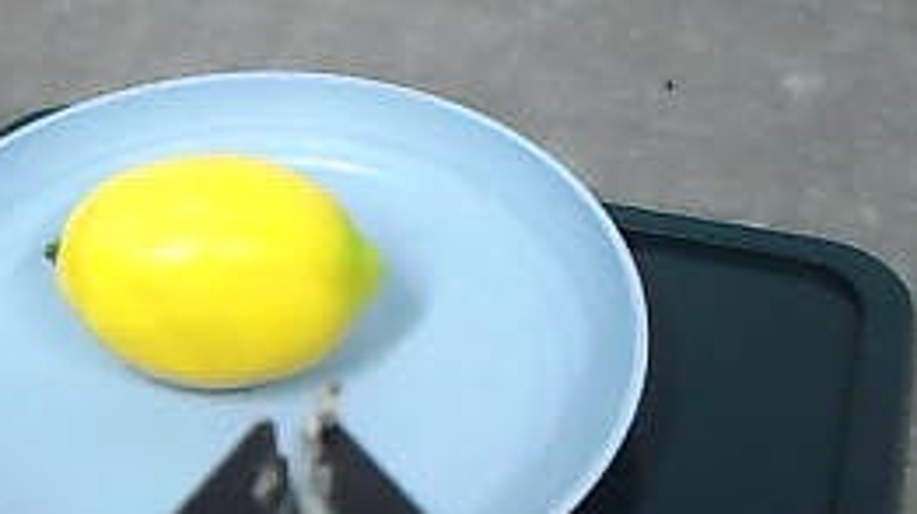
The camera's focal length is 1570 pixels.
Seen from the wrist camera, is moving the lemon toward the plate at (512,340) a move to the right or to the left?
right
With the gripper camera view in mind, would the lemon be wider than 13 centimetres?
no
